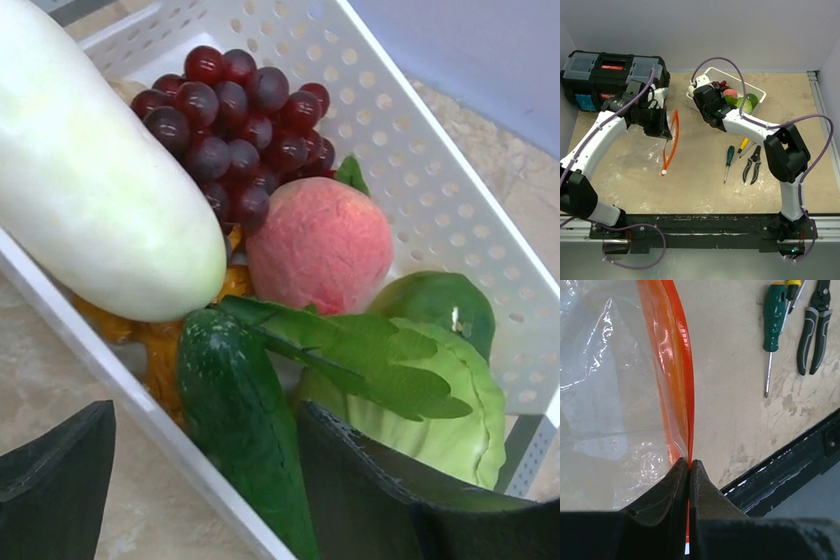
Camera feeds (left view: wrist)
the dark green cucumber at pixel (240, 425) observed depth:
17.3 centimetres
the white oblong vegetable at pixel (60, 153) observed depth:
14.3 centimetres
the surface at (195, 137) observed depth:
21.4 centimetres
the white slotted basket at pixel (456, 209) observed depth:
29.9 centimetres
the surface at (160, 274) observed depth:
16.3 centimetres
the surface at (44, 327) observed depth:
22.9 centimetres
